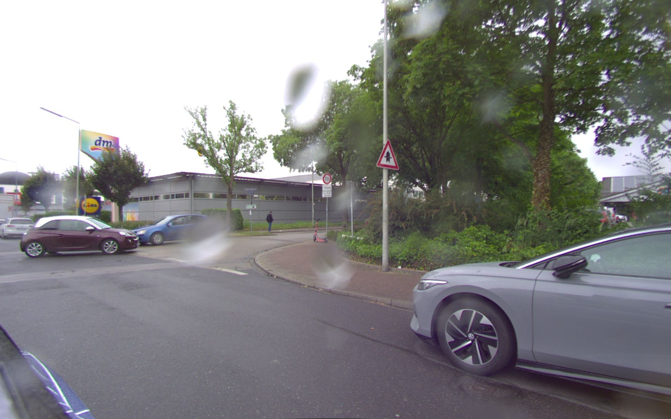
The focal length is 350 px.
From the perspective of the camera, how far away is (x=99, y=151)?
2972 centimetres

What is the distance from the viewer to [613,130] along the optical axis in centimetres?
1067

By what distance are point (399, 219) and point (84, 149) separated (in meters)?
29.5

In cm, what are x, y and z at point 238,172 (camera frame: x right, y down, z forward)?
(-684, -260, 2611)

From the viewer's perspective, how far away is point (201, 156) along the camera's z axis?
2353 centimetres

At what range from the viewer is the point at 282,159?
19.4 m

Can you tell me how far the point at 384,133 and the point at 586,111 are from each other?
19.9 feet

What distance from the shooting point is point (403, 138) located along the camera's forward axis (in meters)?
13.4

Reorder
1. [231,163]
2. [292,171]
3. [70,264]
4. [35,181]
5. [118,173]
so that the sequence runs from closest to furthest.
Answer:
[70,264] → [292,171] → [231,163] → [118,173] → [35,181]

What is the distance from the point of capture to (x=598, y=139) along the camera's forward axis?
10.9m

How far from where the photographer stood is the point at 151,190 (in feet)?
120

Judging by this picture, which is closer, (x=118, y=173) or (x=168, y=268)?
(x=168, y=268)

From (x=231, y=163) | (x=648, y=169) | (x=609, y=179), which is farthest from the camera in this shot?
(x=609, y=179)

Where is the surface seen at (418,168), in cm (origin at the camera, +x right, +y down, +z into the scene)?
(357, -157, 1412)

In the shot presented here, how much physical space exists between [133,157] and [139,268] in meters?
21.2

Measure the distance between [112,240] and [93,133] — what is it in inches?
840

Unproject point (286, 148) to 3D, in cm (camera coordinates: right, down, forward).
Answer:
(-217, -291, 1744)

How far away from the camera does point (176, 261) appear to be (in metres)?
11.7

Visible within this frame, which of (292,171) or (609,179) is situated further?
(609,179)

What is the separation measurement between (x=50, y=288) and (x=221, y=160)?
19.2 metres

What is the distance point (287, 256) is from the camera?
42.4ft

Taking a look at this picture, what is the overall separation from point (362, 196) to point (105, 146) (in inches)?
1278

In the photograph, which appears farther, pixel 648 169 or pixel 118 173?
pixel 118 173
